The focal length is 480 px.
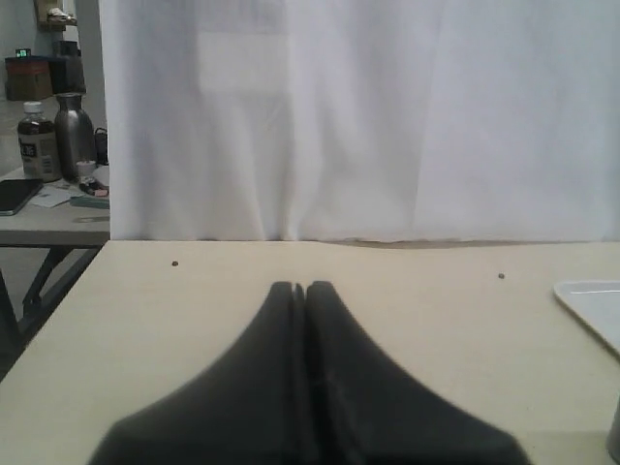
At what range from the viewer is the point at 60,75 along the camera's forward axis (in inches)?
161.32

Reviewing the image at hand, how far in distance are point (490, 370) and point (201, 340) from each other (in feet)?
0.94

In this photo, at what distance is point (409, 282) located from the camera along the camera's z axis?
0.61 metres

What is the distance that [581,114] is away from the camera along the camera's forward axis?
67.2 centimetres

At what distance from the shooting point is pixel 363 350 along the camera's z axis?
83 millimetres

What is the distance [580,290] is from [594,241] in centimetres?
18.5

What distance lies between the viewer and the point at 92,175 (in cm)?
100.2

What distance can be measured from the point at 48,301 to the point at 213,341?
77.6cm

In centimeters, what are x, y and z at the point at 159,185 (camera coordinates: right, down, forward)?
(-21.0, -3.5, 67.6)

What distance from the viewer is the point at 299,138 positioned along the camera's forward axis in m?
0.66

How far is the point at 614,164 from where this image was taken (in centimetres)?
70.2

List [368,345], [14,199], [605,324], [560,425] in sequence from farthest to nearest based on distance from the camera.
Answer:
[14,199]
[605,324]
[560,425]
[368,345]

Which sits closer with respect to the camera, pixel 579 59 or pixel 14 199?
pixel 579 59

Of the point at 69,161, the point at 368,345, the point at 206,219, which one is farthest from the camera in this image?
the point at 69,161

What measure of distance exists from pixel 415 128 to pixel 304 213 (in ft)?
0.65

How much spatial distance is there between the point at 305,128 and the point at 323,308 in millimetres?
569

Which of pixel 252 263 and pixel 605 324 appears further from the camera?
pixel 252 263

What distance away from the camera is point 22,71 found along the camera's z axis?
3.97m

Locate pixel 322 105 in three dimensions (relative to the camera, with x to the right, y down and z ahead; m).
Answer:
(0.019, -0.143, 0.646)

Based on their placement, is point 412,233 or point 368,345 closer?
point 368,345

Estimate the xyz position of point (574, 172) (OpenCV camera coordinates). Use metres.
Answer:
(0.390, -0.054, 0.703)

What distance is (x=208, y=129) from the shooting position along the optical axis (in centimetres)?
64.8

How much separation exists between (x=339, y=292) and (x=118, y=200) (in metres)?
0.34
